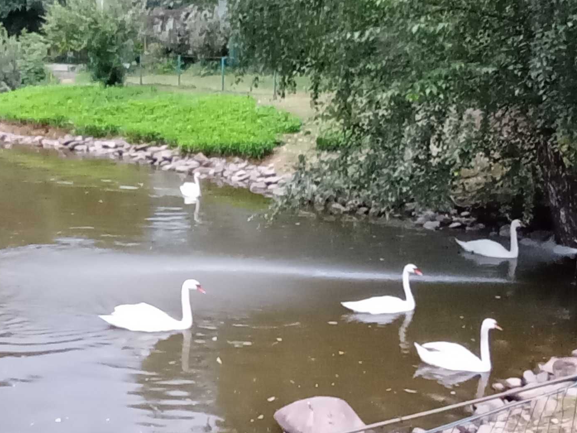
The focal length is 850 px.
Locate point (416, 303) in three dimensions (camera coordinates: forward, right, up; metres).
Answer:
(10.40, 1.55, -1.05)

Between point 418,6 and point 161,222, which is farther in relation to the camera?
point 161,222

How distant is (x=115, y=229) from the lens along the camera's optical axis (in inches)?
533

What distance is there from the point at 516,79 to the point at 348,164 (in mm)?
2296

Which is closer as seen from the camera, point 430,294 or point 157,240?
point 430,294

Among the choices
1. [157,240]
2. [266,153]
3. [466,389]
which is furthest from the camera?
[266,153]

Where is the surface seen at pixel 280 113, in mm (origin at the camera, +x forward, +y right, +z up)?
(20931, -196, 2530)

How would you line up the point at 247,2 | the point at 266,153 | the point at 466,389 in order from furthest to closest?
the point at 266,153
the point at 247,2
the point at 466,389

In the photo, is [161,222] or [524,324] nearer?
[524,324]

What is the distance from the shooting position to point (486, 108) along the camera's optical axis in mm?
10233

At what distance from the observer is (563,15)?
8504mm

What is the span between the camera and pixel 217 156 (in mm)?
19832

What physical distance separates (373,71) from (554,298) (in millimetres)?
3800

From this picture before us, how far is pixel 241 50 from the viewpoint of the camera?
35.6ft

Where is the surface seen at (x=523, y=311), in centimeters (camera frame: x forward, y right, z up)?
(1031, 281, -114)

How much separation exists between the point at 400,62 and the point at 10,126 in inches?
710

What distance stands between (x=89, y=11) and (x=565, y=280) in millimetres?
18382

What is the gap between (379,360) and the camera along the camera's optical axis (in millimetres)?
8710

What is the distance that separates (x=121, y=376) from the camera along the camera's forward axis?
317 inches

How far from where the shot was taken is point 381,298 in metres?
9.86

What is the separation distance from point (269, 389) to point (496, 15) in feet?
16.0

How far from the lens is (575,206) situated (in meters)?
12.2

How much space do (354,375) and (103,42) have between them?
774 inches
